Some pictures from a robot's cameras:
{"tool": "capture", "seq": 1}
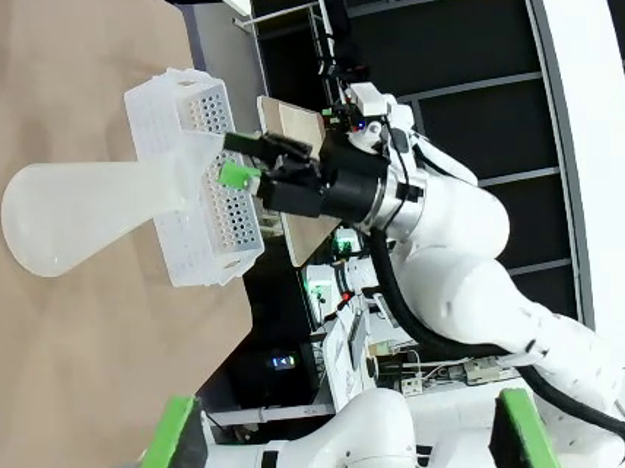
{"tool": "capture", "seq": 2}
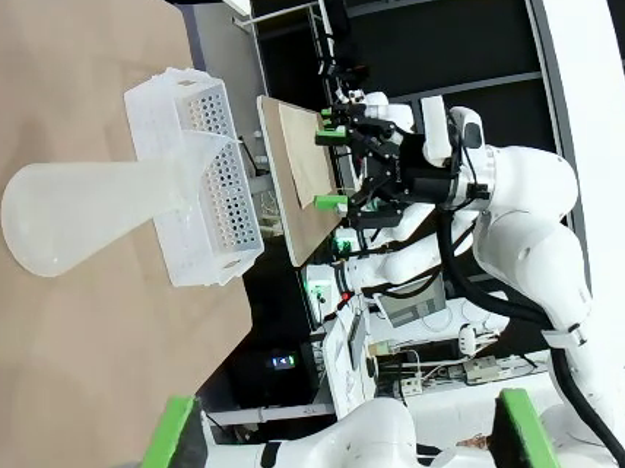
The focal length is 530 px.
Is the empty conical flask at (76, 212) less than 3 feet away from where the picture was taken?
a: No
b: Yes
b
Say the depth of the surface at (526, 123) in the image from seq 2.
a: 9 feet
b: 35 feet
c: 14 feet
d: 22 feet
c
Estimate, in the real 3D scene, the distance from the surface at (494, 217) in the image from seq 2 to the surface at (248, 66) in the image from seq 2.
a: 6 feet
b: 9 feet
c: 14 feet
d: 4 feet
c
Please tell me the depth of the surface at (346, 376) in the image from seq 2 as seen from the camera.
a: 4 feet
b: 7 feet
b
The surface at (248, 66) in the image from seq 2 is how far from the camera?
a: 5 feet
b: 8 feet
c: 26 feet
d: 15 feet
d
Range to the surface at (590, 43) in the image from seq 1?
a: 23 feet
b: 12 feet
b
